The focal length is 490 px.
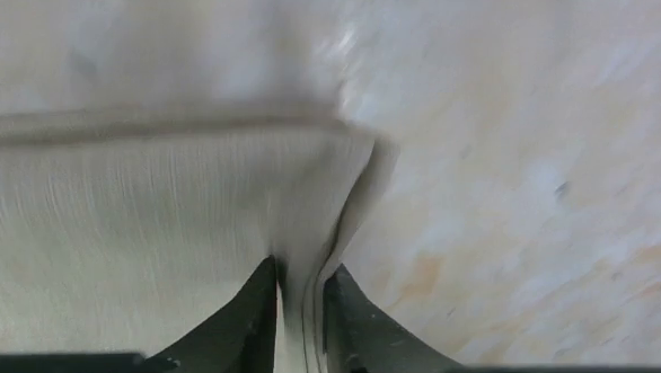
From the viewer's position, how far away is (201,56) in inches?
4.92

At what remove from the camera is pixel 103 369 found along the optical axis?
3.2 cm

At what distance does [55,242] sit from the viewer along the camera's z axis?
13.3 cm

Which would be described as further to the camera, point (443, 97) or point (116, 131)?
point (443, 97)

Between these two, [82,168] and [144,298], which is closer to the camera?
[82,168]

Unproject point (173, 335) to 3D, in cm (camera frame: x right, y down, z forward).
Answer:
(-5.2, 4.9, 15.5)

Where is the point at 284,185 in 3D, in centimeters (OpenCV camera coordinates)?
(-1.4, 0.0, 14.5)

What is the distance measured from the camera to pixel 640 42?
160 mm

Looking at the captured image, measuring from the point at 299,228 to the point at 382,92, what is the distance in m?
0.05

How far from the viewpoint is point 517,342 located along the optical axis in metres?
0.20

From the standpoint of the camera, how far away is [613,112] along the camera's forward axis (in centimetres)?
16.8

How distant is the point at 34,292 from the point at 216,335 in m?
0.08

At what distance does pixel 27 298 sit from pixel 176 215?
5.1 cm

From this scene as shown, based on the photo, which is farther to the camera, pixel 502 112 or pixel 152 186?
pixel 502 112

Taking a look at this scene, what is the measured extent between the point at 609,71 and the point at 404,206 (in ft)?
0.26

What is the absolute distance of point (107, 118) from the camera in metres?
0.12

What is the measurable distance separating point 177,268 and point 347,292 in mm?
60

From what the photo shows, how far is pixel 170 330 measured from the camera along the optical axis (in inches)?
6.06

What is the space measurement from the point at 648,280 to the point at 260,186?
17.3 cm

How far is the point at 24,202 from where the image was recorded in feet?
0.41

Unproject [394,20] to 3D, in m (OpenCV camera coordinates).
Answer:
(0.017, -0.045, 0.135)
